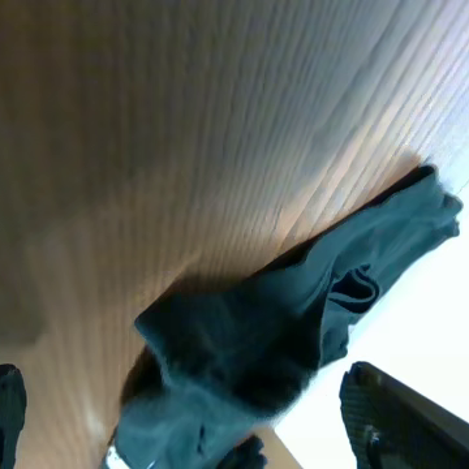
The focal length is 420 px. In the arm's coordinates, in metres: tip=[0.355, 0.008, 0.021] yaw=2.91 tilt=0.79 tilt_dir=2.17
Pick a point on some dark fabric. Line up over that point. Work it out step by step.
Dark fabric: pixel (242, 340)
Spot straight below the gripper: (106, 281)
Error right in the image ~ 0.035 m
Error up in the image ~ -0.047 m
Image right, in the arm's axes = (cos(yaw), sin(yaw)) = (cos(2.91), sin(2.91)) = (-0.973, 0.230)
Image up, in the arm's axes = (-sin(yaw), cos(yaw)) = (-0.230, -0.973)
Move = error right * image right + error up * image up = 0.035 * (-0.973, 0.230) + (-0.047) * (-0.230, -0.973) = (-0.023, 0.054) m
Goal = tip + move = (0.355, 0.008) + (-0.023, 0.054) = (0.332, 0.062) m
Length of the move = sqrt((-0.023)**2 + 0.054**2) = 0.059 m
Lined up already (within 0.02 m)? 0.059 >= 0.02, so no
